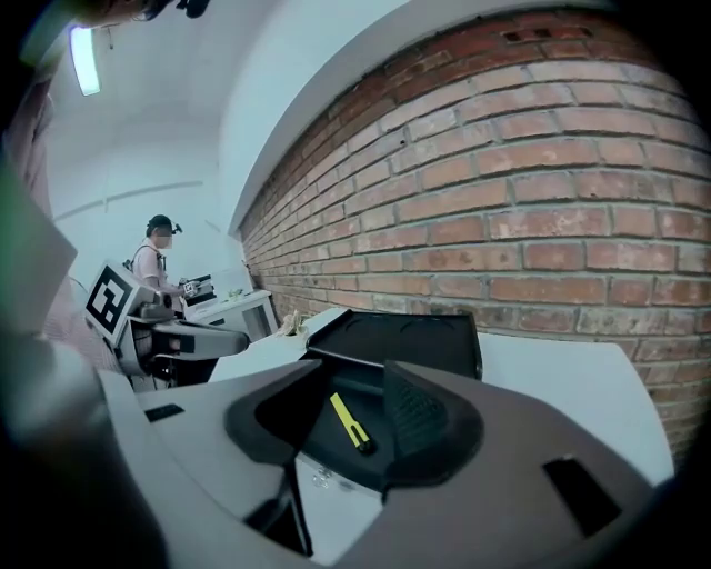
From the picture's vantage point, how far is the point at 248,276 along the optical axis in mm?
1232

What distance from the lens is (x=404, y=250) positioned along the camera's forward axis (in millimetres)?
388

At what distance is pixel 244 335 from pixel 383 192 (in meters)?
0.407

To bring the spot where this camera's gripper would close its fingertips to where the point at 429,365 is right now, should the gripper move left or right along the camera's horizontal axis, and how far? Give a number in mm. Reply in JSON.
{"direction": "right", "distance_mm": 84}

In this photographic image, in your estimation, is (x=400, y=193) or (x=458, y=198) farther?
(x=400, y=193)

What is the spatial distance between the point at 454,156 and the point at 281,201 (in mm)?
790

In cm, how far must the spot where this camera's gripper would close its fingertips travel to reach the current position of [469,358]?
14.0

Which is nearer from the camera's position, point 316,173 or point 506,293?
point 506,293

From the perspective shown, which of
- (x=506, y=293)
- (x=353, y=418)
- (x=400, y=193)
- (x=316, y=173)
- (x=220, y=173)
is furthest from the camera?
(x=220, y=173)

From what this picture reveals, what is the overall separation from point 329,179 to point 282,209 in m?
0.401

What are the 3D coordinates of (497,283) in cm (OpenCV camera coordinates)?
(26.6, 0.6, 26.3)

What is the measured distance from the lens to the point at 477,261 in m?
0.282

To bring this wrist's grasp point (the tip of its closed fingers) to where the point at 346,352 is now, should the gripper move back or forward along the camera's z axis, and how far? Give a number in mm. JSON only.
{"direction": "forward", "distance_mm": 120}

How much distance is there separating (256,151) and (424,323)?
0.890m

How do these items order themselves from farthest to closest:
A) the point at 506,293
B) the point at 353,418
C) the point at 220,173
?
the point at 220,173
the point at 506,293
the point at 353,418

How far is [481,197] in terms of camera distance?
24.6 cm

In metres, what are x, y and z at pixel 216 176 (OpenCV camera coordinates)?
(-1.710, -1.273, 1.469)

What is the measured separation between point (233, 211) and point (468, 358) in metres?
1.534

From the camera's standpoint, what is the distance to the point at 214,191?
1.474 metres

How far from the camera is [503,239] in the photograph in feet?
0.782

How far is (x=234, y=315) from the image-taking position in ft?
3.348

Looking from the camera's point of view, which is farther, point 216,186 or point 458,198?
point 216,186

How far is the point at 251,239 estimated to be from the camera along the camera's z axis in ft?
4.383

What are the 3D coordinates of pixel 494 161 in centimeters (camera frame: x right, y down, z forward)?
(24.6, -21.3, 20.8)

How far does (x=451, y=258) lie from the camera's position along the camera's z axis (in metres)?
0.316

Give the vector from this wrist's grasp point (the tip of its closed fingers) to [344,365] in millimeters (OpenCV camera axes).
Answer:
(-10, 67, 117)

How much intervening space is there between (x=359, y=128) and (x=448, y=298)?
19.88 inches
